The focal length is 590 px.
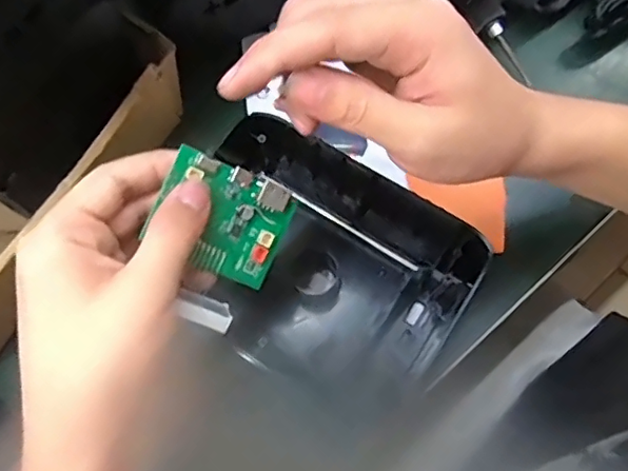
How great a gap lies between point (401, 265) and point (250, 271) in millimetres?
119

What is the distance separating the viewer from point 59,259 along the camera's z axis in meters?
0.216

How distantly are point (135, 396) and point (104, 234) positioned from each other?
0.065 metres

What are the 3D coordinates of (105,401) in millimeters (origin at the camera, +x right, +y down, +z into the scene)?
(-75, 60, 212)

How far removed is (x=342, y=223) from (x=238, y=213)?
0.114m

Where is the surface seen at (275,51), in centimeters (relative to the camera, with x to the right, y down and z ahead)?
(-1.3, -6.2, 19.8)

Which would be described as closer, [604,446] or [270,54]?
[270,54]

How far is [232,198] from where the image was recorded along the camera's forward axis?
260 mm

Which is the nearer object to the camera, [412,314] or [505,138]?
[505,138]

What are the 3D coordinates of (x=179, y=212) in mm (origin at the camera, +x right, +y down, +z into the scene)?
(-54, -9, 238)

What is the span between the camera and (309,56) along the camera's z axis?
0.201m

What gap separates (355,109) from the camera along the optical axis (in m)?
0.215

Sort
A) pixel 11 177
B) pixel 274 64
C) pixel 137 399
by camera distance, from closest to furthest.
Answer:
pixel 274 64 < pixel 137 399 < pixel 11 177

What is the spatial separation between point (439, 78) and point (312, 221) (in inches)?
6.62

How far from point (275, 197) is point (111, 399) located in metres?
0.105

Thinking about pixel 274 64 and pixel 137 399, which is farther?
pixel 137 399

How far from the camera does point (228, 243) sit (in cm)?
26.2

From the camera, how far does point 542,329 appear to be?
511mm

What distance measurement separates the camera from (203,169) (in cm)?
25.1

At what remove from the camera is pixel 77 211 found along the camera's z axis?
0.229m

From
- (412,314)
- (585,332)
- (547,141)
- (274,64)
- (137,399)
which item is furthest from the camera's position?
(585,332)

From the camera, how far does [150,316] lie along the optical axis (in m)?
0.222

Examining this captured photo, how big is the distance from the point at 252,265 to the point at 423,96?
10.4 centimetres
